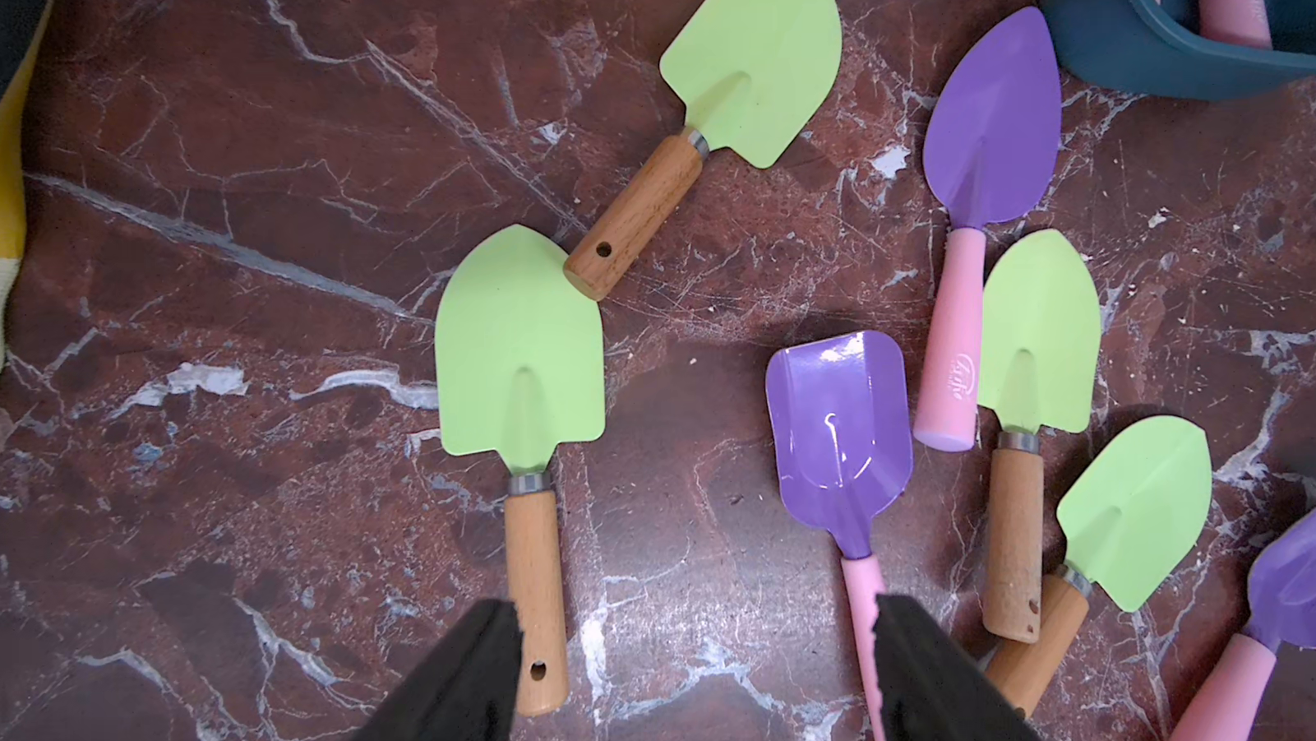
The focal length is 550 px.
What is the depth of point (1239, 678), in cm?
28.6
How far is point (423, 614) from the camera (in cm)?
25.0
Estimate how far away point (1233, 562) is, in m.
0.307
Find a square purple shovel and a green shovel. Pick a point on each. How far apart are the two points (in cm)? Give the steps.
Square purple shovel: at (838, 412), depth ≈ 26.2 cm
Green shovel: at (519, 344), depth ≈ 25.8 cm
Gap across the image ≈ 15.3 cm
Depth gap = 26.2 - 25.8 = 0.4 cm
Distance = sqrt(gap across the image^2 + depth gap^2) = sqrt(15.3^2 + 0.4^2) = 15.3 cm
